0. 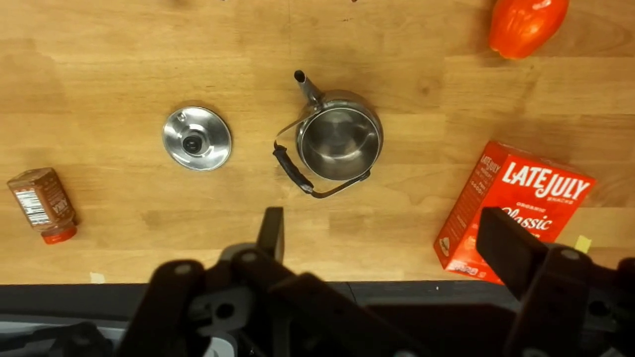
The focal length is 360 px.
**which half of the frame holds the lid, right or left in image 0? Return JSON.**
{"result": "left"}

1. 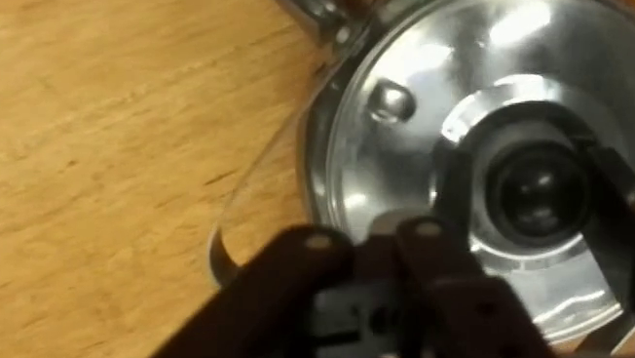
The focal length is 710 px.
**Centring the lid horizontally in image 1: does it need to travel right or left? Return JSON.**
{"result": "left"}

